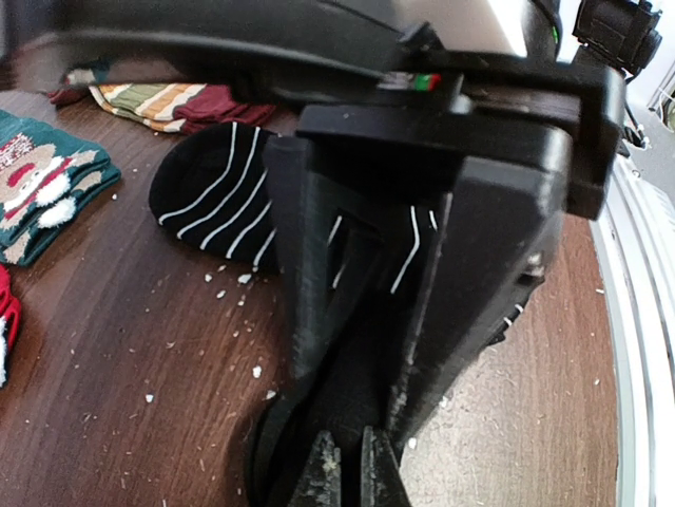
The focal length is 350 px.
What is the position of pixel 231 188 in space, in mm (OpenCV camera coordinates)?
(-55, -36, 161)

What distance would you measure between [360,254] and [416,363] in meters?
0.048

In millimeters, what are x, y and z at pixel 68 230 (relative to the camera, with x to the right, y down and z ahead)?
(-141, -17, 141)

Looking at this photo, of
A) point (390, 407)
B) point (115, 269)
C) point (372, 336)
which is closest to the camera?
point (390, 407)

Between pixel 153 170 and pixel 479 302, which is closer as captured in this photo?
pixel 479 302

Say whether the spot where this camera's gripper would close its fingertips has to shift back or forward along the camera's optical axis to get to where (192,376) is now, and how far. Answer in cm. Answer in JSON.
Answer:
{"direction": "forward", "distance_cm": 2.2}

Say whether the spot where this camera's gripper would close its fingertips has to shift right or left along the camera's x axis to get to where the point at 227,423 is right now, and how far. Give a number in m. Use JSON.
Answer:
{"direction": "left", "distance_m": 0.042}

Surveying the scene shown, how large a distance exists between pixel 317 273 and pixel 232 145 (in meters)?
0.108

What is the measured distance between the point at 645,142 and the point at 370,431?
1.528 ft

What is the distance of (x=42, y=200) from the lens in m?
0.127

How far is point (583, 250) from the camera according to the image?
18.4cm

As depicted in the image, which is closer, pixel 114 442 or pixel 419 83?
pixel 419 83

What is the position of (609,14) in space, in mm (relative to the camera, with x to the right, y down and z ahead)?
(248, -236, 214)

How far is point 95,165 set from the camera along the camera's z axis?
152mm

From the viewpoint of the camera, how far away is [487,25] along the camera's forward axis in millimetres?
73

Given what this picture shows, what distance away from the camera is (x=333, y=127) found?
0.282ft

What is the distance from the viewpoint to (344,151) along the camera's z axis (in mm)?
95

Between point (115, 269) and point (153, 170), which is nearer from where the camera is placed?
point (115, 269)

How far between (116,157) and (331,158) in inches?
6.19

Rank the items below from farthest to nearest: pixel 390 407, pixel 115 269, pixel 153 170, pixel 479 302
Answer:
1. pixel 153 170
2. pixel 115 269
3. pixel 390 407
4. pixel 479 302

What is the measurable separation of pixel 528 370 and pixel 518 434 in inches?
1.16

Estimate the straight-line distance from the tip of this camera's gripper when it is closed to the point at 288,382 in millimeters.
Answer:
36

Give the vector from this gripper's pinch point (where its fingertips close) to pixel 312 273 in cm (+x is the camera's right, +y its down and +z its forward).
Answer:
(-1.1, -5.0, 0.6)

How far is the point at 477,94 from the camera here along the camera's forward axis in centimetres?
7.2

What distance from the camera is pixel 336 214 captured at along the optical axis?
102 mm

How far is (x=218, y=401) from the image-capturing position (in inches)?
4.43

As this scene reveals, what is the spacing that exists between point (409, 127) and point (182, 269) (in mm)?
111
